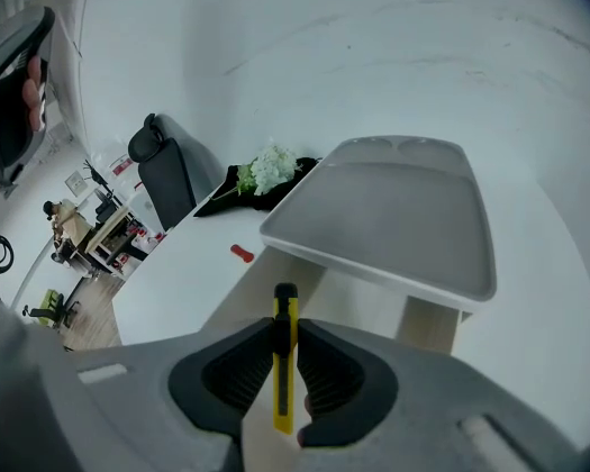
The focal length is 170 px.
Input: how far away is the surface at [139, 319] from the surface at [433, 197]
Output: Best guess: 54.7 cm.
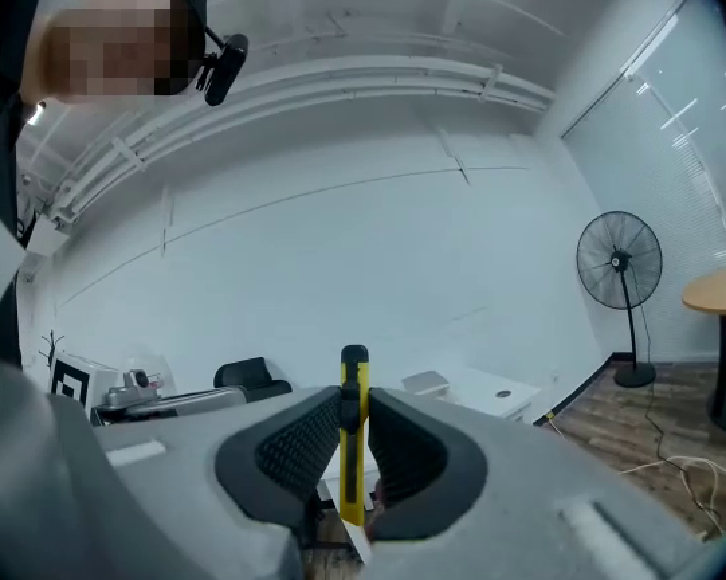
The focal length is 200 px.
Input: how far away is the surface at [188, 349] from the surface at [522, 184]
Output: Best guess: 294.5 cm.
